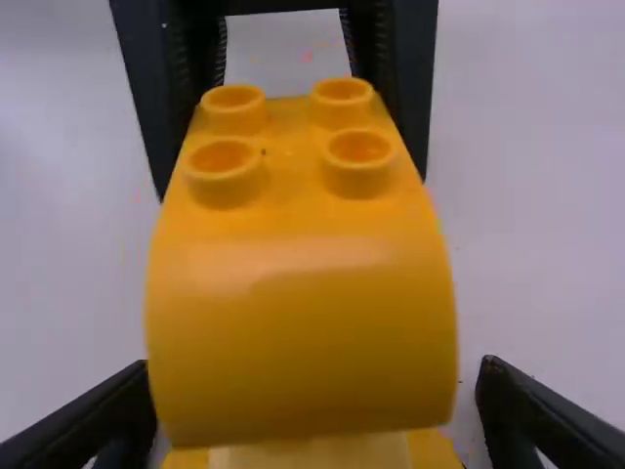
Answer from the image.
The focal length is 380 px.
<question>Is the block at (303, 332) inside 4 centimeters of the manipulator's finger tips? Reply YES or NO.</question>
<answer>NO</answer>
